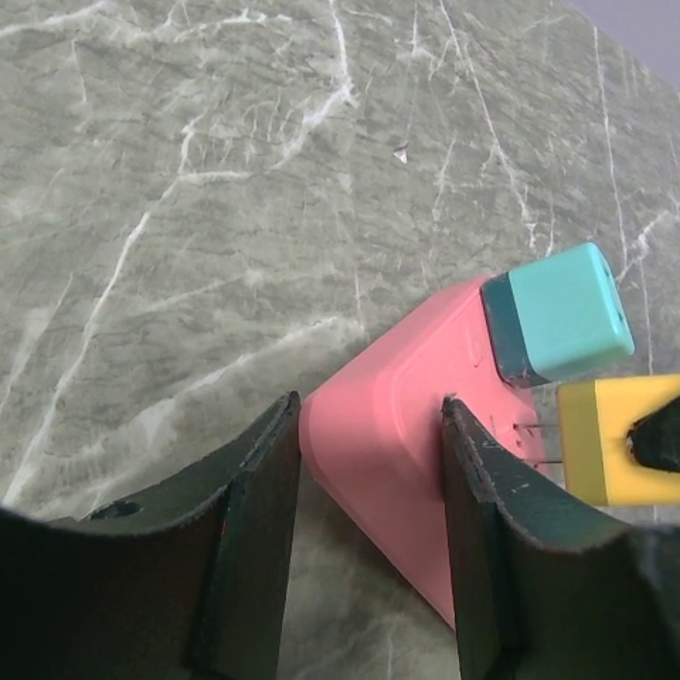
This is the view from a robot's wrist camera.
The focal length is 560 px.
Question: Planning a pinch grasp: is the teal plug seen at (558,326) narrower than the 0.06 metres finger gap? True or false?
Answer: true

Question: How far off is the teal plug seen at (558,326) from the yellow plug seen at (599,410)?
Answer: ~0.032 metres

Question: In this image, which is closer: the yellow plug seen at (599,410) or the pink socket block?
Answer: the pink socket block

